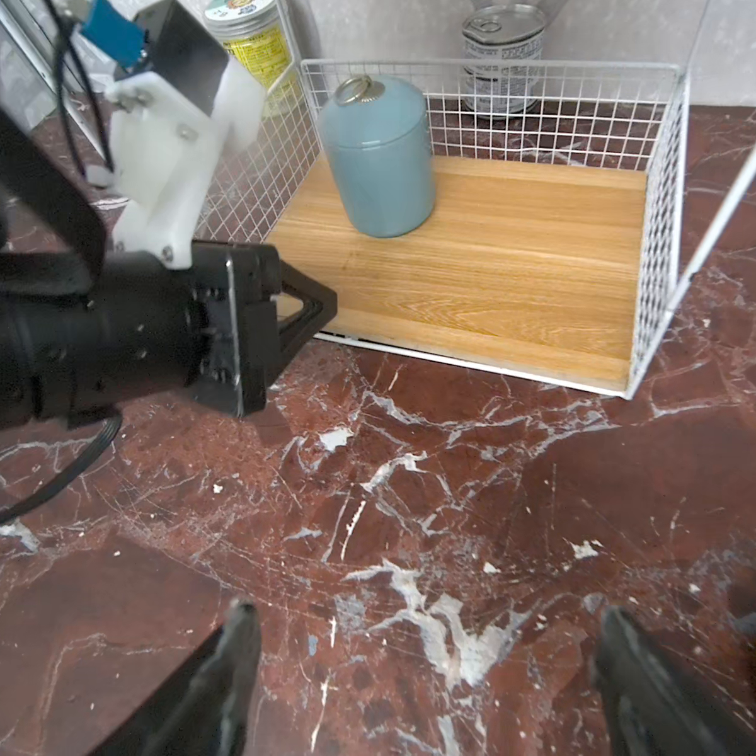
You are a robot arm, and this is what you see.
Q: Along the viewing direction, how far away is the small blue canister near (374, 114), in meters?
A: roughly 0.273 m
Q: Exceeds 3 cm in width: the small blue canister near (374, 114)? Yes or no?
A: yes
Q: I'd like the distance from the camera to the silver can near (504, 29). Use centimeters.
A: roughly 38.0 cm
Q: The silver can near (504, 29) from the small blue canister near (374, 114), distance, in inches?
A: roughly 7.9 in
